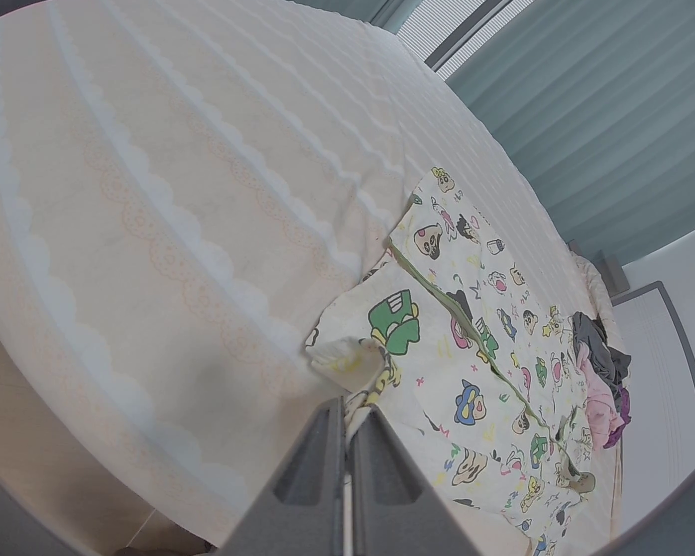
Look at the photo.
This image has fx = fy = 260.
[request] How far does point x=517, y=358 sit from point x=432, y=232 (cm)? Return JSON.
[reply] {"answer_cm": 20.5}
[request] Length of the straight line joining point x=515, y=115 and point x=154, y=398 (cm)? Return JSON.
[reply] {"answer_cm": 175.1}
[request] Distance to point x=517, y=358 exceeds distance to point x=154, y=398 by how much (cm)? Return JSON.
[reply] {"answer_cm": 20.4}
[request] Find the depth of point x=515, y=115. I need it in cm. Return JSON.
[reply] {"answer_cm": 113.8}
